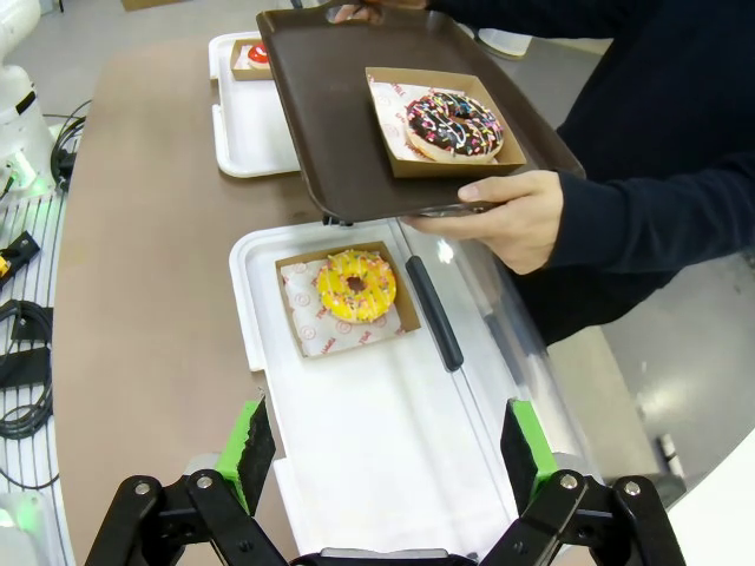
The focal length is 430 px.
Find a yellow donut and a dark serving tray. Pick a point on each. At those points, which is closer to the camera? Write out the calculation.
Yellow donut: pixel (355, 282), depth ≈ 50.6 cm
Dark serving tray: pixel (321, 58), depth ≈ 46.0 cm
Depths: 46.0 < 50.6
Answer: dark serving tray
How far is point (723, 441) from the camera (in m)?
1.544
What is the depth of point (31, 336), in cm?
53.2
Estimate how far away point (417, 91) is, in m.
0.422
